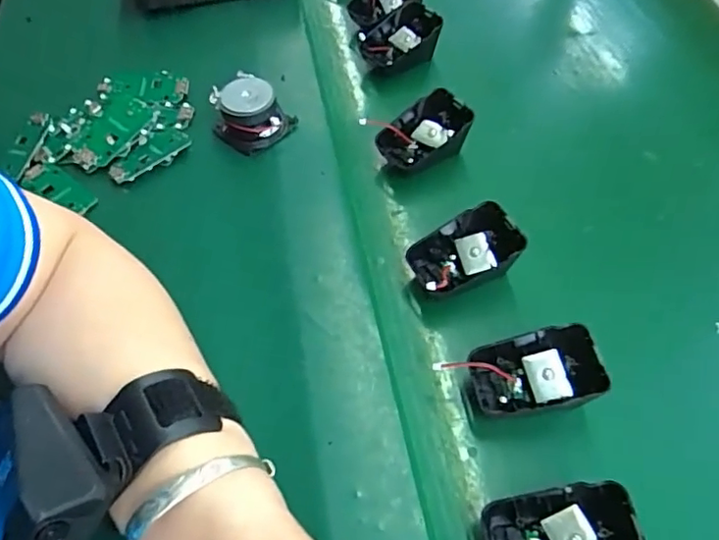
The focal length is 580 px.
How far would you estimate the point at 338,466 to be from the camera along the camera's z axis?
312mm

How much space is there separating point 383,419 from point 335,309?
77 millimetres

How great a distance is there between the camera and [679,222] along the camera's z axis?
0.467 meters

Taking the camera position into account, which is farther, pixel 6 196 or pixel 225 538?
pixel 6 196

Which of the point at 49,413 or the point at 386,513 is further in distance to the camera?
the point at 386,513

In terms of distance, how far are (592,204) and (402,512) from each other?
34.9 cm

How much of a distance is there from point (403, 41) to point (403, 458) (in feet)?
1.173

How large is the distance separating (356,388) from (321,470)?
0.168 ft

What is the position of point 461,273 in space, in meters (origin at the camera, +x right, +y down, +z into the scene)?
(0.067, 0.002, 0.380)

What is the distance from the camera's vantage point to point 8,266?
0.258m

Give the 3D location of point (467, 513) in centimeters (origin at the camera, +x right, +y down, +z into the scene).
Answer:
(5.7, 12.9, 30.8)

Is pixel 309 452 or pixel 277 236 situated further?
pixel 277 236

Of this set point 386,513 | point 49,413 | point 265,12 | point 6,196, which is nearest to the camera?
point 49,413

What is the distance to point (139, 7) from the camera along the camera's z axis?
1.769ft

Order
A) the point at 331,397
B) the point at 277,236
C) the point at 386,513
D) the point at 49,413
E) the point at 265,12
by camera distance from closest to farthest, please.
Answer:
the point at 49,413 → the point at 386,513 → the point at 331,397 → the point at 277,236 → the point at 265,12

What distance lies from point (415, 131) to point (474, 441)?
23.7 cm

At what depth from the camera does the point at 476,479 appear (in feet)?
1.045

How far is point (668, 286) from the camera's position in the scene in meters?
0.438

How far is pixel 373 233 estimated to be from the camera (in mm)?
410

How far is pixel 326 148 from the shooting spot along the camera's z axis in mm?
459

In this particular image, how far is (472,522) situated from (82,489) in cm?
19.6

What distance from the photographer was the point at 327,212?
42.0 centimetres

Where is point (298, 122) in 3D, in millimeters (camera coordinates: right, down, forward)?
(-49, -119, 462)
